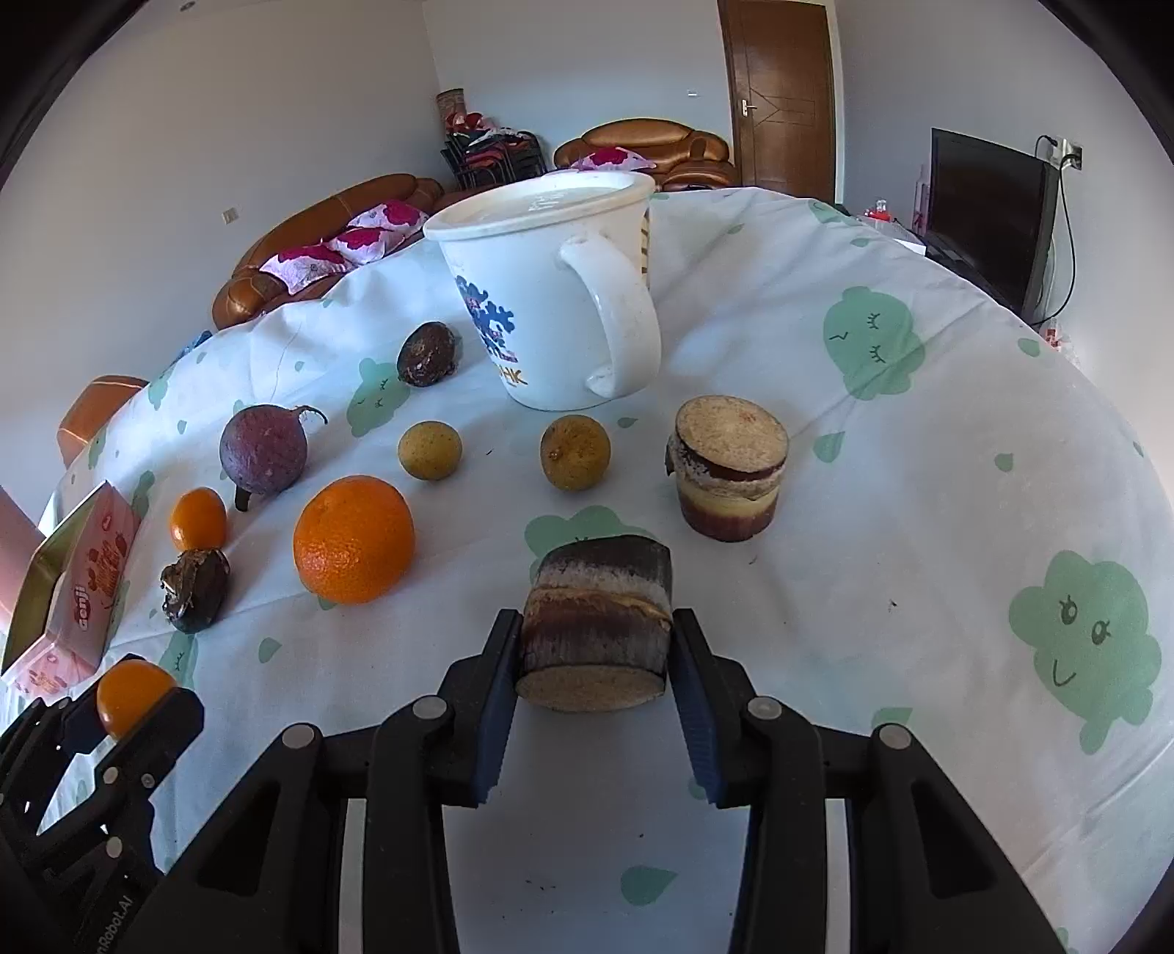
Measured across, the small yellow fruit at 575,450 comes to 1.0 inches.
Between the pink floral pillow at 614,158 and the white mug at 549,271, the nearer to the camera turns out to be the white mug.
